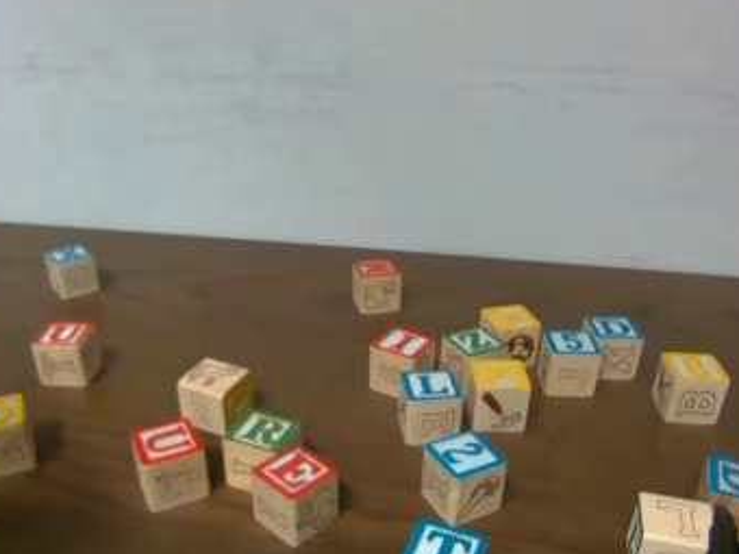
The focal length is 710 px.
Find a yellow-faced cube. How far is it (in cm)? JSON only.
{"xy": [687, 387], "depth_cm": 39.7}
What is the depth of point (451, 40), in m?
0.532
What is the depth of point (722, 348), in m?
0.483
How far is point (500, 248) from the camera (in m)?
0.608
